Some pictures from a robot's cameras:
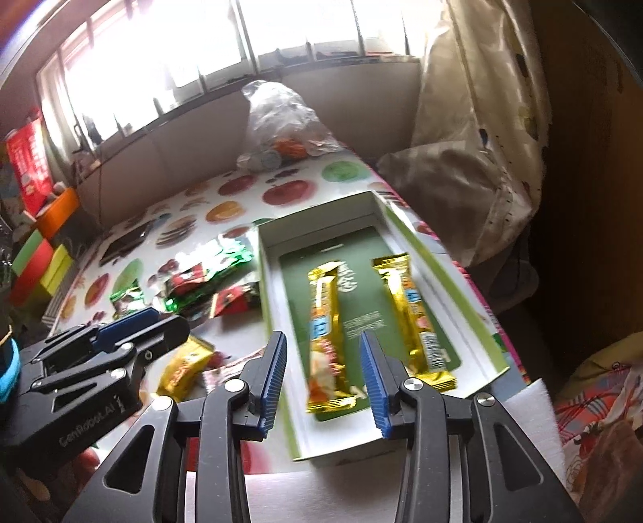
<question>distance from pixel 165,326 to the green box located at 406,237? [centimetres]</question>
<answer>21.9 cm</answer>
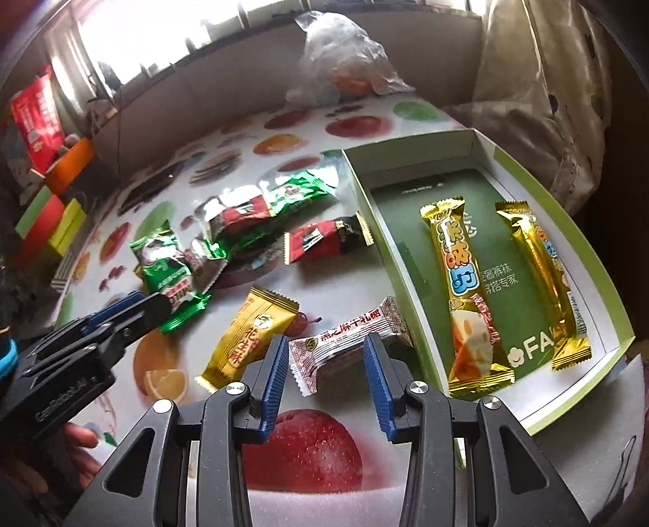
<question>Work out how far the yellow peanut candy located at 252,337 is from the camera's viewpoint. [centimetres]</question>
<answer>14.4 cm</answer>
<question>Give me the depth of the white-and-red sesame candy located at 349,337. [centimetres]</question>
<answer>13.1 cm</answer>
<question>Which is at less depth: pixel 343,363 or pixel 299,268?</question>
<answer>pixel 343,363</answer>
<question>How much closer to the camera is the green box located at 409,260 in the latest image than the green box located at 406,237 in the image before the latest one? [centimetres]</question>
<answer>6.6 cm</answer>
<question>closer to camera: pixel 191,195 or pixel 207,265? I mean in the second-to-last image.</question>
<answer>pixel 207,265</answer>
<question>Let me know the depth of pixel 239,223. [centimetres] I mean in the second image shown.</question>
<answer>20.4 cm</answer>
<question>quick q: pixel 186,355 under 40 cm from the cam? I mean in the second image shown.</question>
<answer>yep</answer>
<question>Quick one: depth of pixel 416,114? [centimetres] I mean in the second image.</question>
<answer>30.4 cm</answer>
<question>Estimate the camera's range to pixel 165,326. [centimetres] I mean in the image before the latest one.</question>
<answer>12.5 cm</answer>
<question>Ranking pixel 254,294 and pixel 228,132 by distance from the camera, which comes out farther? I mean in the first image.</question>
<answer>pixel 228,132</answer>
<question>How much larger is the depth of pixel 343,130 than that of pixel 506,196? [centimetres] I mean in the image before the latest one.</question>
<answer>15.9 cm</answer>
